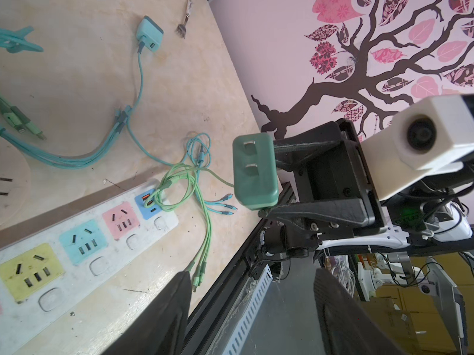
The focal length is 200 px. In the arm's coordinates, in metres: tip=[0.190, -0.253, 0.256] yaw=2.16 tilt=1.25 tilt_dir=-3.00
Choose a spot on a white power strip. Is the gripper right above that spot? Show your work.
White power strip: at (16, 319)
Going straight down, the gripper lands at: (83, 296)
Offset right in the image ≈ -0.042 m
Offset up in the image ≈ -0.016 m
Image right, in the arm's axes = (cos(yaw), sin(yaw)) = (cos(2.16), sin(2.16)) = (-0.556, 0.831)
Image up, in the arm's axes = (-sin(yaw), cos(yaw)) = (-0.831, -0.556)
Move = offset right · image right + offset up · image up = -0.042 · (-0.556, 0.831) + (-0.016) · (-0.831, -0.556) = (0.037, -0.026) m
Target = tip + move = (0.190, -0.253) + (0.037, -0.026) = (0.227, -0.279) m
Distance to move = √(0.037² + (-0.026)²) = 0.045 m
Lined up (within 0.02 m)? 0.045 ≥ 0.02, so no
